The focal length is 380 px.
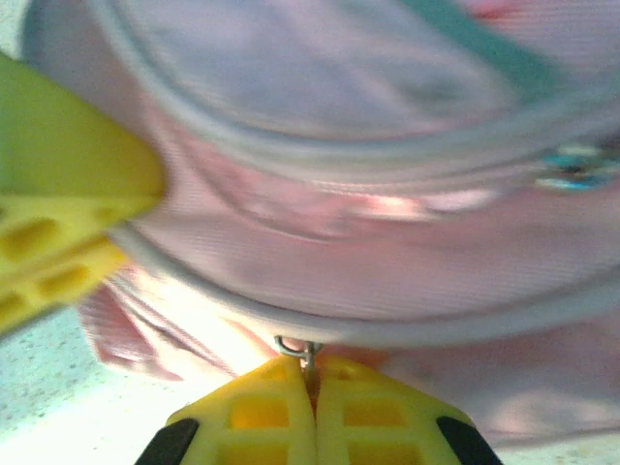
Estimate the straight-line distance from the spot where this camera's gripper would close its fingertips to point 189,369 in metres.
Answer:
0.058

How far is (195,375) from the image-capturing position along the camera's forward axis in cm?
13.0

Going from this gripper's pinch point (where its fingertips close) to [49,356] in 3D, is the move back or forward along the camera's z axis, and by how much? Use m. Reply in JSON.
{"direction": "forward", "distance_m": 0.156}

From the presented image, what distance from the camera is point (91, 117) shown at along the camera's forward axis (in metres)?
0.076

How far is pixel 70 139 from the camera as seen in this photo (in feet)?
0.227

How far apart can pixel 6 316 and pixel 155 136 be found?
0.166 feet

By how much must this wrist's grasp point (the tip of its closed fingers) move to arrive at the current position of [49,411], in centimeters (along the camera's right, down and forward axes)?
(-16.8, 7.7, 14.5)

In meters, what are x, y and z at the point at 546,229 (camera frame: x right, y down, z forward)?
(0.045, -0.001, 0.072)

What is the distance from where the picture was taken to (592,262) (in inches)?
2.75

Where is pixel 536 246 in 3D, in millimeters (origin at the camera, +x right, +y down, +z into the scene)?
(43, 2, 72)

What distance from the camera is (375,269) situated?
7.7cm

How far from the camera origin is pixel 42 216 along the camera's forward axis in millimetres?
63

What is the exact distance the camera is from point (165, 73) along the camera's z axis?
0.308 ft

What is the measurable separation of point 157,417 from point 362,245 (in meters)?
0.203

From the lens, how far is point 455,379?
0.284 feet

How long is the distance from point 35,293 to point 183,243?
0.107ft

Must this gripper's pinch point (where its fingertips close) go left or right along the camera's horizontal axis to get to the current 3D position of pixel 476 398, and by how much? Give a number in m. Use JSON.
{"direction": "right", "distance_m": 0.037}

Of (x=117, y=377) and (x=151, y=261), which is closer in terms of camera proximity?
(x=151, y=261)

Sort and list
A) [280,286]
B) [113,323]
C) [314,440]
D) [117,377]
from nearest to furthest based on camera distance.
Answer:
[314,440], [280,286], [113,323], [117,377]

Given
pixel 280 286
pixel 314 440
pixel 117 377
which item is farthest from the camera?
pixel 117 377

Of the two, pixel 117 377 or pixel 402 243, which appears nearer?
pixel 402 243

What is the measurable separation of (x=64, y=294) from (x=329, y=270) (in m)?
0.062

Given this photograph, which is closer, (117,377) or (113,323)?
(113,323)

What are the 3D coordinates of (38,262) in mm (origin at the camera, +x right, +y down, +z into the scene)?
(-52, 5, 72)

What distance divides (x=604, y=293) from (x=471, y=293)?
0.93 inches

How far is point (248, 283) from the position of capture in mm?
81

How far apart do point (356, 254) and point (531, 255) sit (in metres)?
0.033
